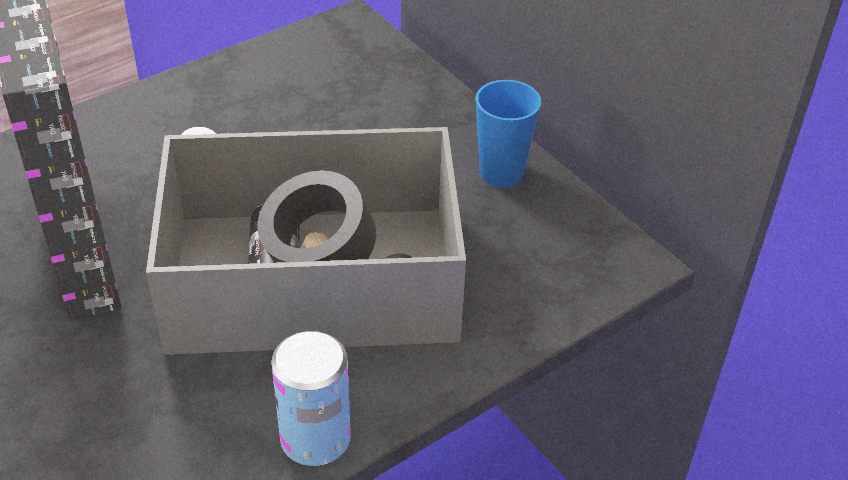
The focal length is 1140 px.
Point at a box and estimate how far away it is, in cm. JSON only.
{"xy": [54, 157], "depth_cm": 103.0}
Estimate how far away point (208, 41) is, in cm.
273.5
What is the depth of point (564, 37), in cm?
139.8
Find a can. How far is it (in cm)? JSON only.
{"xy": [312, 397], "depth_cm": 97.8}
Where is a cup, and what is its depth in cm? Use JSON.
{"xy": [505, 134], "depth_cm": 126.8}
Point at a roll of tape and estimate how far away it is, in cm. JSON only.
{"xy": [309, 202], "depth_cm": 116.7}
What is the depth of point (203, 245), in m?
1.252
